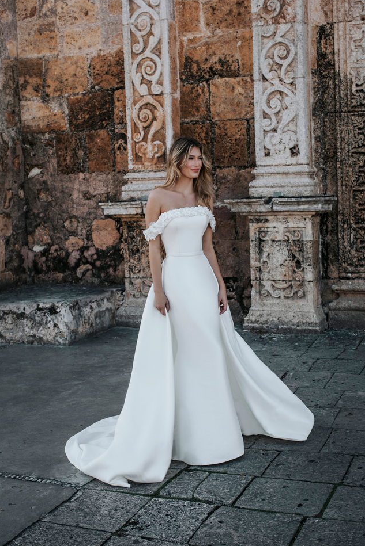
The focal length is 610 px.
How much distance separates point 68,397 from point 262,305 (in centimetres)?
220

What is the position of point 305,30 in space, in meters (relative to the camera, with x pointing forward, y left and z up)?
(5.40, -1.09, 2.14)

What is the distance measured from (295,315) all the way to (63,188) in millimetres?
2952

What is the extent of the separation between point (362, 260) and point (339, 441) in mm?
2880

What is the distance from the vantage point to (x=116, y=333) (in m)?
5.94

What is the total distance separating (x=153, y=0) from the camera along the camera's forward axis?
5788 millimetres

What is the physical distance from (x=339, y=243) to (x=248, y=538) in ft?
12.8

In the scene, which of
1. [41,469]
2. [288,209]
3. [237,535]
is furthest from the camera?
[288,209]

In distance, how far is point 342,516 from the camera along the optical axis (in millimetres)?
2434

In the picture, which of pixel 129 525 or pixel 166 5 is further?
pixel 166 5

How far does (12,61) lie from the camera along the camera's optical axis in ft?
22.1

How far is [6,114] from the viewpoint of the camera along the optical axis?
6.66 meters

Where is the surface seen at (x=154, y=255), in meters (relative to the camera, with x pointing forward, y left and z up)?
(3.24, 0.15, 0.09)

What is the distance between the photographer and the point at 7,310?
5.72m

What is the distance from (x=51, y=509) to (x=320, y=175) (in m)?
4.09

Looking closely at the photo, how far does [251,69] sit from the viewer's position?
19.4 ft

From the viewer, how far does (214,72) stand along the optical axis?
604 centimetres

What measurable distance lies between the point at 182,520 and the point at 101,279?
4401 millimetres

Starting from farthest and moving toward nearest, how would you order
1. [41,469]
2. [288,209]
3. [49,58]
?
[49,58], [288,209], [41,469]

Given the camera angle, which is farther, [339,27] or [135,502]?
[339,27]

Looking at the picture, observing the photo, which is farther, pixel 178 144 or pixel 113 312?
pixel 113 312

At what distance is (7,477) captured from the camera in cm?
295

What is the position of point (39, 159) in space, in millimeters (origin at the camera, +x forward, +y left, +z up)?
(6832, 1592, 1271)
